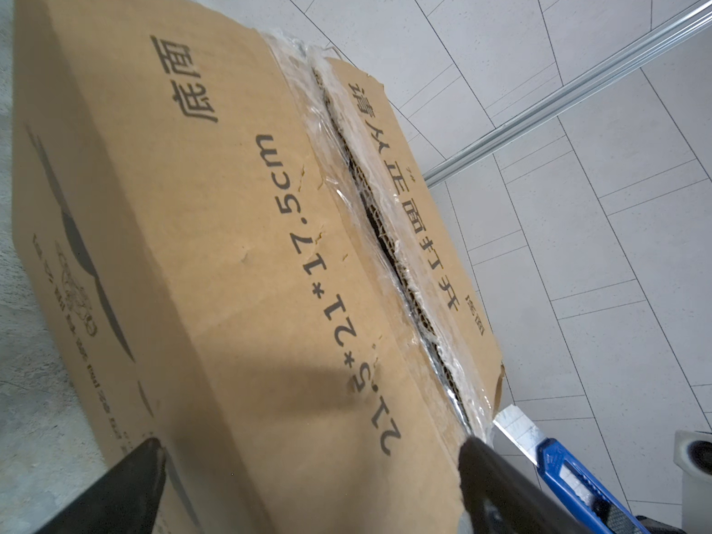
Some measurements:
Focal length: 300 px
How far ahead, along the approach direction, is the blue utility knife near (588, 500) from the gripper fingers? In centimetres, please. Around 4.7 centimetres.
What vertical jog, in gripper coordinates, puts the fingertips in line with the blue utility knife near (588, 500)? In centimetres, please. 11.1 centimetres down.
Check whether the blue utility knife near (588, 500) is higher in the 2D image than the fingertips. No.
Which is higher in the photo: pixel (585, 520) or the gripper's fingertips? The gripper's fingertips.
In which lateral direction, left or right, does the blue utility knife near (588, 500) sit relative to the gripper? Right.
